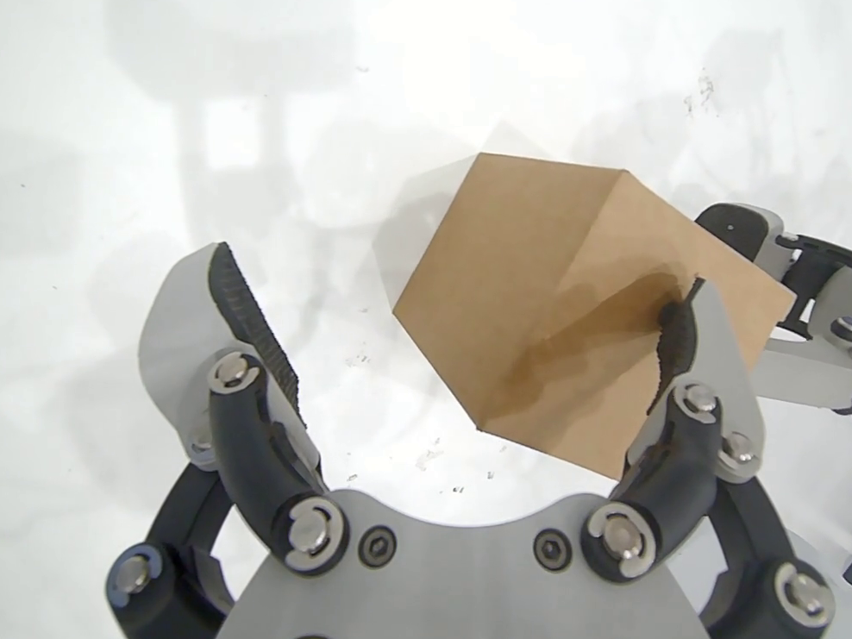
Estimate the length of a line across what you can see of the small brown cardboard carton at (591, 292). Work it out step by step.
Real size ≈ 8.1 cm
Endpoints: (489, 432), (660, 199)
Size in the image = √((660 - 489)² + (432 - 199)²) = 289 px
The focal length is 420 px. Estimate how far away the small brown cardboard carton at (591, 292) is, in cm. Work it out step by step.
Depth = focal length × real size / size in the image = 420 × 8.1 / 289 = 11.8 cm
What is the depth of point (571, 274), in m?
0.112
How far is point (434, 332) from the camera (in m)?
0.147
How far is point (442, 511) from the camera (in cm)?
23.0
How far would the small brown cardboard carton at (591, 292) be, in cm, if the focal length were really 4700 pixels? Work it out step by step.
Depth = focal length × real size / size in the image = 4700 × 8.1 / 289 = 131.7 cm
